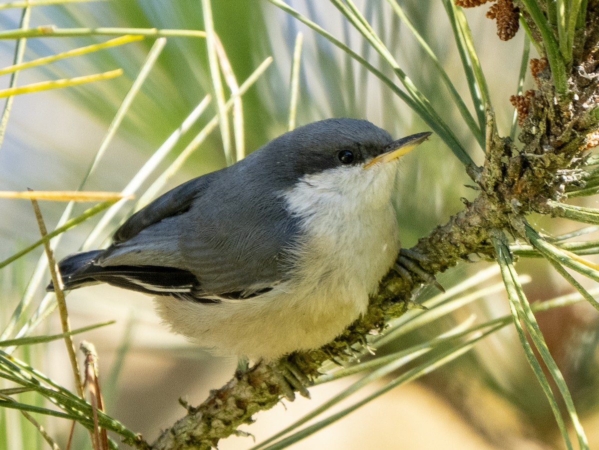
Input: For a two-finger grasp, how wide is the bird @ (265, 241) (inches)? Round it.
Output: 2 in
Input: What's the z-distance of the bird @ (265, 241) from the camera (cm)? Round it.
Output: 23 cm
